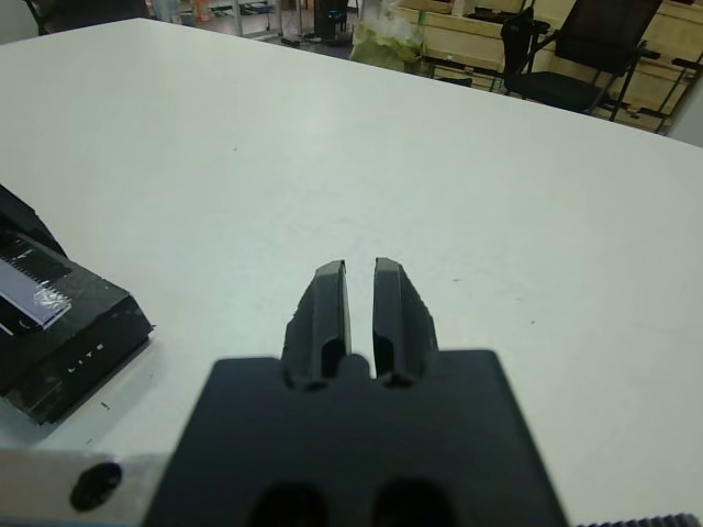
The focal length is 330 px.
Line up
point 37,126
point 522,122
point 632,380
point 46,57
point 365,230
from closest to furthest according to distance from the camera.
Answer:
point 632,380
point 365,230
point 37,126
point 522,122
point 46,57

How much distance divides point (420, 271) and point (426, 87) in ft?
1.394

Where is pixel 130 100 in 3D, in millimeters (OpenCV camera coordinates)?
(-269, -210, 372)

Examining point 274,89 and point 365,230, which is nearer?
point 365,230

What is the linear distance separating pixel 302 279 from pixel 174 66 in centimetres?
49.3

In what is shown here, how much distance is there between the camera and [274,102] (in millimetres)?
404

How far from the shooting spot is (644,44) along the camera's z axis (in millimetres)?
1841

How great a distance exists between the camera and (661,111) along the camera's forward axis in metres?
2.018

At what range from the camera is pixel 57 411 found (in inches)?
5.02

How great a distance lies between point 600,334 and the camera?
0.184 metres

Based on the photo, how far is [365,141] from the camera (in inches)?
13.52

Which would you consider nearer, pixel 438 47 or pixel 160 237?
pixel 160 237

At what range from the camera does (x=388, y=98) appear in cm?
45.3

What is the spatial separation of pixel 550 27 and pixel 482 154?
2.456 m

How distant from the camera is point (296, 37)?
4053mm

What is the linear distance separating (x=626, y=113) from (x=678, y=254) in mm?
2658

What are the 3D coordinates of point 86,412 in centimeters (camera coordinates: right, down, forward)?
(-11.4, 5.4, 13.2)

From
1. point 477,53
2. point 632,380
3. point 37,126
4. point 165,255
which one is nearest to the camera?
point 632,380

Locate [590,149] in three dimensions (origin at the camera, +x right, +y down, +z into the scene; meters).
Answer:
(0.269, -0.156, 0.383)

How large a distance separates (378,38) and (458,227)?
249.9cm

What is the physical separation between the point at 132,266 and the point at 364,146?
0.236 meters

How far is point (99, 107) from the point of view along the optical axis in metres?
0.354

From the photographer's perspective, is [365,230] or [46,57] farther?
[46,57]
